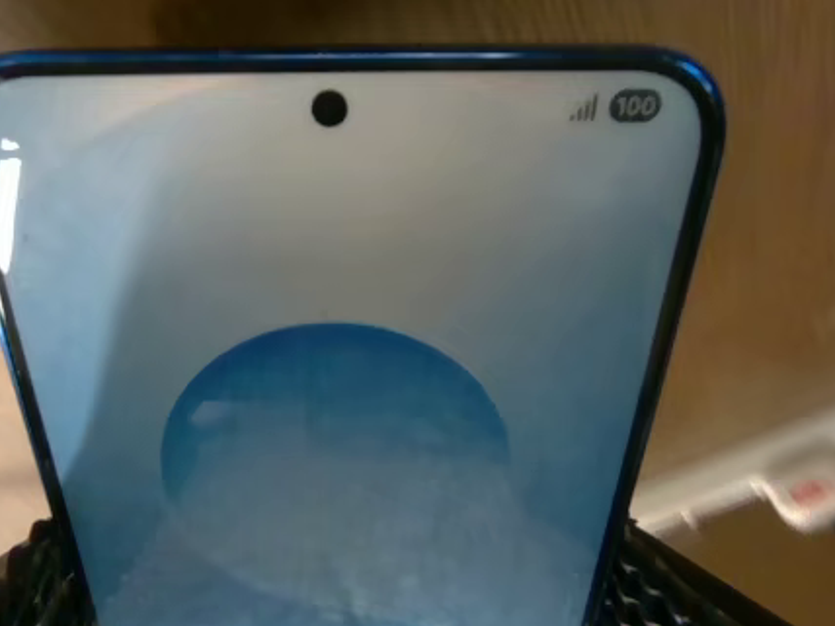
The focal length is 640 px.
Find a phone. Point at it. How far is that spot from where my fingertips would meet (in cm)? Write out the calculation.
Where the fingertips would meet: at (338, 556), depth ≈ 9.5 cm
Phone: at (336, 252), depth ≈ 6.7 cm
Forward = object depth - fingertip depth = 6.7 - 9.5 = -2.8 cm
Right of the fingertips ≈ 0.0 cm
Down from the fingertips ≈ -4.2 cm
Distance = √(forward² + right² + down²) = √((-2.8)² + 0.0² + (-4.2)²) = 5.0 cm
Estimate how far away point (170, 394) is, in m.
0.075
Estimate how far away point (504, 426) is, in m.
0.077
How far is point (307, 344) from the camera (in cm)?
7.2
